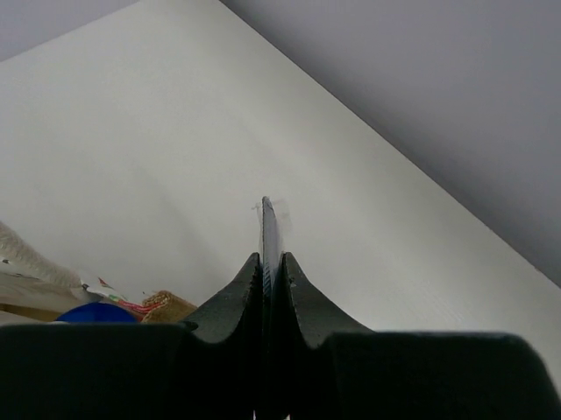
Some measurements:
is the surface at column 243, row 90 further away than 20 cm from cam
Yes.

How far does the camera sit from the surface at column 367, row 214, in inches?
~13.1 in.

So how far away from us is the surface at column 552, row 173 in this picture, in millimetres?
~272 mm.

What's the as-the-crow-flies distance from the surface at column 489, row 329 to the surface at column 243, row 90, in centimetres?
~35.8 cm.

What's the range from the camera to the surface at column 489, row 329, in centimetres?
~28.0 cm.

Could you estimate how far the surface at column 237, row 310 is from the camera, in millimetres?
~87 mm.

